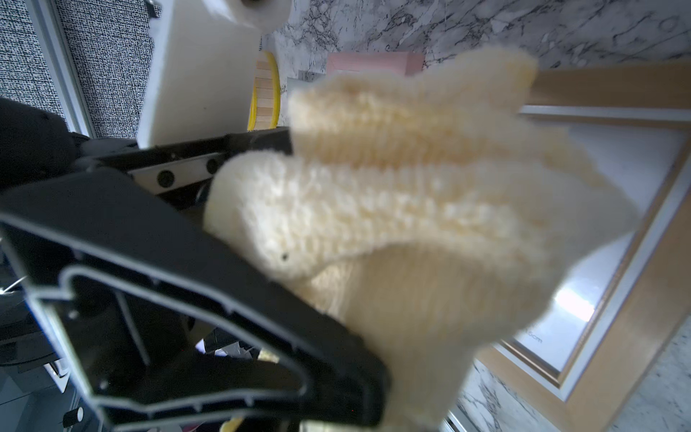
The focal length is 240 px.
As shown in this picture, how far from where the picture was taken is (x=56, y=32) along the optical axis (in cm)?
43.7

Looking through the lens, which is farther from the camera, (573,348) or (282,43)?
(282,43)

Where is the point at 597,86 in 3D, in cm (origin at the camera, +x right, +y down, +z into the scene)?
(13.7, -6.1, 12.7)

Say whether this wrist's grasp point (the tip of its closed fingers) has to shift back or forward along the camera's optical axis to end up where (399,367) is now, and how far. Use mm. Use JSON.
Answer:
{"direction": "back", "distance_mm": 41}

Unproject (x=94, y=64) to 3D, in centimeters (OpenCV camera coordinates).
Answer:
(-48.7, -27.3, 48.3)

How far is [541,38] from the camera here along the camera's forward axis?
148 millimetres

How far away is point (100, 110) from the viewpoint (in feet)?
1.673

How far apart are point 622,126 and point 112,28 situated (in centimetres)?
75.0

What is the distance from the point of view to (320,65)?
0.368 meters

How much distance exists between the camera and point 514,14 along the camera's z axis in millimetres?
157

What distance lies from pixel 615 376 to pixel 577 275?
4.8cm

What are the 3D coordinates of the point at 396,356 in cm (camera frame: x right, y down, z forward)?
(1.3, 3.1, 5.5)

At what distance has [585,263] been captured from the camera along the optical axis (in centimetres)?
13.4

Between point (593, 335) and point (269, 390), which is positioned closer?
point (269, 390)

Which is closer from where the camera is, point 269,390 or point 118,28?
point 269,390

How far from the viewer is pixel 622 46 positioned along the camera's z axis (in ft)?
0.401

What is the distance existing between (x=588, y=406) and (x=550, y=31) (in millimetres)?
206

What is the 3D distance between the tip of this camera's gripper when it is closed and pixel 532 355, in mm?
153

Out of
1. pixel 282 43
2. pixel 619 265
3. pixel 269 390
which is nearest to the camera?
pixel 269 390

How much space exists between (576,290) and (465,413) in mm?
171

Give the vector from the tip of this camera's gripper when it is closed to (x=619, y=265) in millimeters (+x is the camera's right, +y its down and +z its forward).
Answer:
(142, -25, 27)

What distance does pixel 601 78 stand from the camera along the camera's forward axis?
125 mm

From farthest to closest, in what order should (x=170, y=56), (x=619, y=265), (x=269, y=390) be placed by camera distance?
(x=619, y=265) > (x=170, y=56) > (x=269, y=390)

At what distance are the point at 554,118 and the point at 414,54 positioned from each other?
0.121m

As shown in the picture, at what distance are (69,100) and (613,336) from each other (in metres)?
0.805

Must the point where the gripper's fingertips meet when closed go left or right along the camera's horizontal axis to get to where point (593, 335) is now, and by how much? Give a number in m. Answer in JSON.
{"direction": "right", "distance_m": 0.141}

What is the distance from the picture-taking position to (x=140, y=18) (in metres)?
0.492
